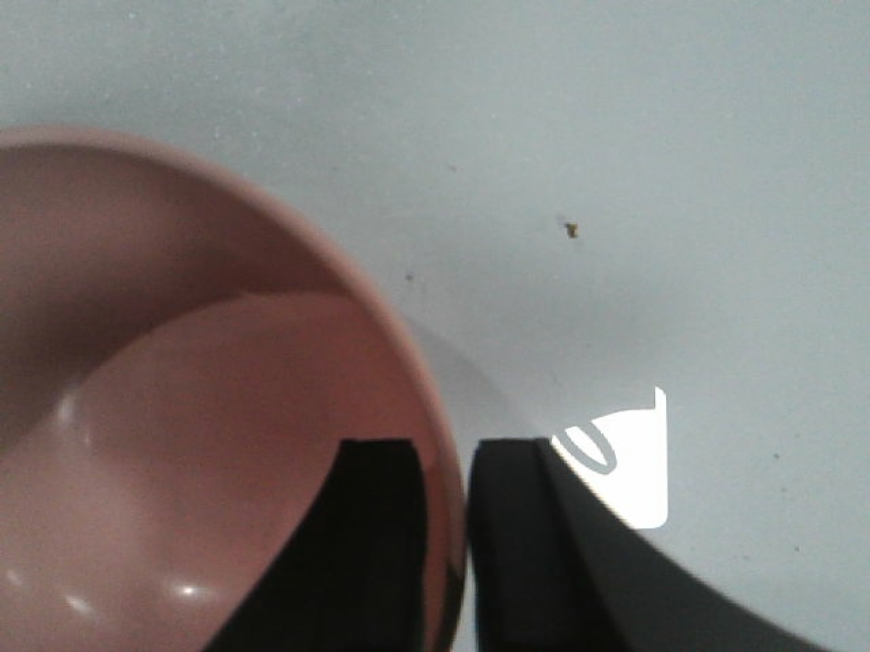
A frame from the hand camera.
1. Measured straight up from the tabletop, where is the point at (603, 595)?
It's 3.9 inches up.
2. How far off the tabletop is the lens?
The camera is at 6.5 inches.
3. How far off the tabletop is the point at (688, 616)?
Its height is 4.0 inches.
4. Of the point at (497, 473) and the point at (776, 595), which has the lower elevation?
It's the point at (776, 595).
